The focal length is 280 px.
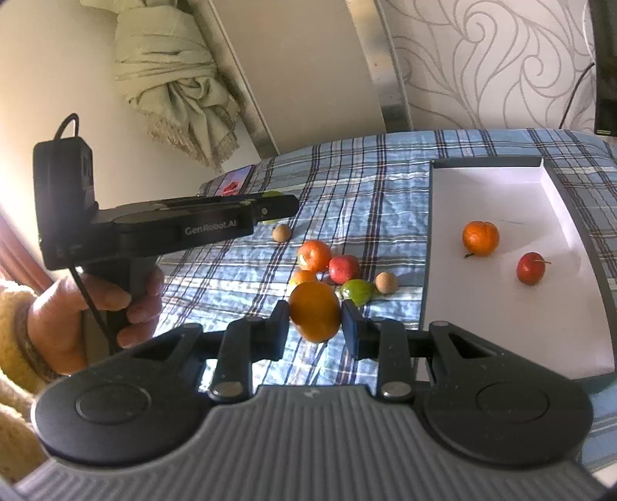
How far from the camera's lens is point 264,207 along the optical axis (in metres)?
0.200

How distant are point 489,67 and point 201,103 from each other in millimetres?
640

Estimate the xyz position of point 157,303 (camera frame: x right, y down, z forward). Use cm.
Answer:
(-11.2, 4.8, 18.0)

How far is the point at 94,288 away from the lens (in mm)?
136

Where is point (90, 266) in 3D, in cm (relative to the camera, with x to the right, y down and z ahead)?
(-14.0, 1.9, 13.9)

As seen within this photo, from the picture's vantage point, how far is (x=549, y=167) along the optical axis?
27.0cm

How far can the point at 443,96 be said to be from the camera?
1.738 feet

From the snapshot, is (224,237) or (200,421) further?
(224,237)

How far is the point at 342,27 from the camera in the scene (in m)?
0.449

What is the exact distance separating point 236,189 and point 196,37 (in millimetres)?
373

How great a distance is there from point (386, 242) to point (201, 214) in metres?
0.236

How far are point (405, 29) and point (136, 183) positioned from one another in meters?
0.668

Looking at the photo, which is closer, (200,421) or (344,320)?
(200,421)

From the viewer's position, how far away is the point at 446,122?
0.570 meters

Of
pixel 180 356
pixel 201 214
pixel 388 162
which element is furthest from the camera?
pixel 388 162

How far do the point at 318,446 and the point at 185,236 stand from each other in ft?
0.425

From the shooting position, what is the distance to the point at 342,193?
0.439m

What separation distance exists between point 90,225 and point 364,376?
22.6 cm

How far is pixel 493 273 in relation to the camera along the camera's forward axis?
0.241 metres

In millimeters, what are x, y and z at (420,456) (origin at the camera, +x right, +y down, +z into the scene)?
(19, 38, 36)

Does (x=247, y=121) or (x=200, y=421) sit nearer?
(x=200, y=421)

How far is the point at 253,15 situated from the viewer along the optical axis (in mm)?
467

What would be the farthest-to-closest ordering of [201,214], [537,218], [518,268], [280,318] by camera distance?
1. [537,218]
2. [518,268]
3. [201,214]
4. [280,318]
